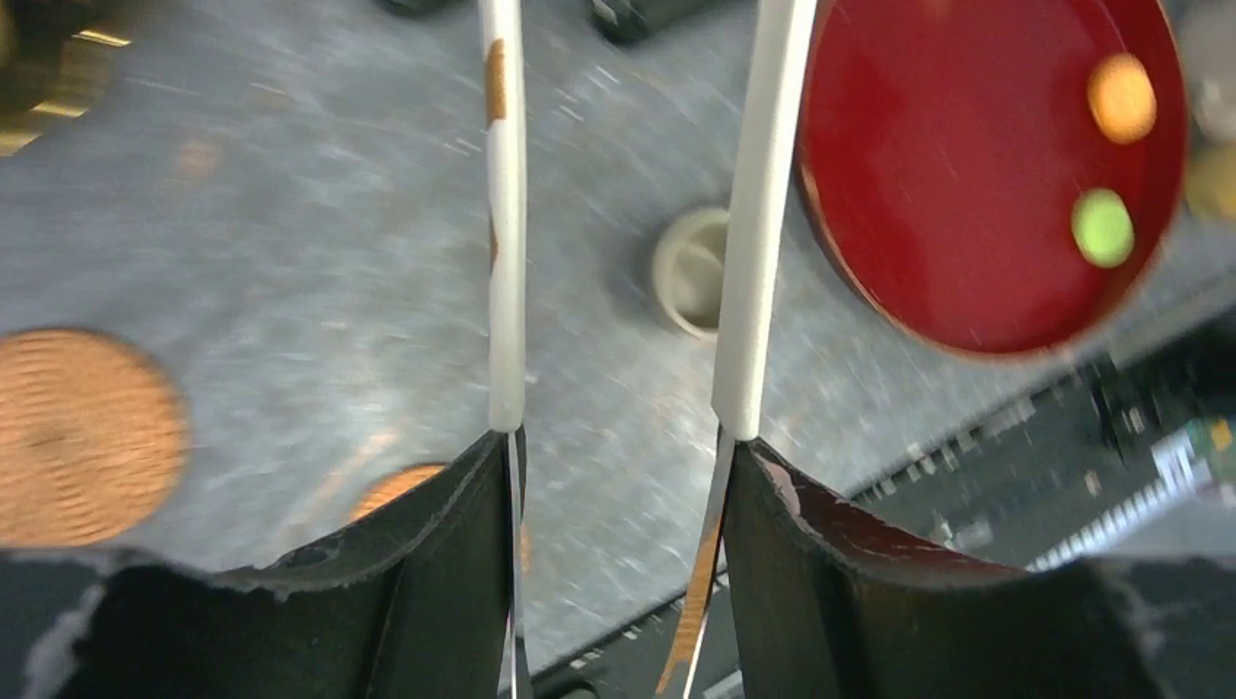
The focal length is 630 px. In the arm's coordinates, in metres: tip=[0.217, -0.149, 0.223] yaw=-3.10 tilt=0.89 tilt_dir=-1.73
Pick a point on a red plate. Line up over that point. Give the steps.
Red plate: at (955, 149)
Spot straight below the gripper: (533, 377)
Gap right in the picture ~ 0.280 m
Gap up in the picture ~ 0.146 m
Picture right, in the arm's axes = (cos(yaw), sin(yaw)) = (cos(-3.10), sin(-3.10)) = (-0.999, -0.042)
Picture up, in the arm's axes = (-sin(yaw), cos(yaw)) = (0.042, -0.999)
Move = gap right * picture right + gap up * picture up = 0.280 * (-0.999, -0.042) + 0.146 * (0.042, -0.999) = (-0.274, -0.158) m
Goal = tip + move = (0.217, -0.149) + (-0.274, -0.158) = (-0.057, -0.307) m
Length of the move = sqrt((-0.274)**2 + (-0.158)**2) = 0.316 m
Lined up already (within 0.02 m)? 0.316 >= 0.02, so no
